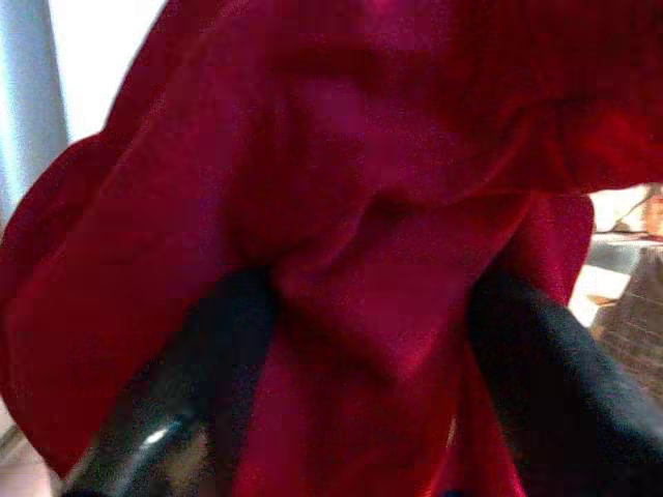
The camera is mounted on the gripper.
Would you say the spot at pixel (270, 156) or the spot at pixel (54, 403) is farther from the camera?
the spot at pixel (54, 403)
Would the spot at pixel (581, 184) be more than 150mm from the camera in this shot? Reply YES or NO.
NO
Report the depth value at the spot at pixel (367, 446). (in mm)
91mm
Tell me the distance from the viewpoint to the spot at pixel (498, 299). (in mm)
81mm
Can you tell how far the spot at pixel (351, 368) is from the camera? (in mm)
87mm
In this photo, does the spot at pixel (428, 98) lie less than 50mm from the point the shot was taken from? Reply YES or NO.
NO
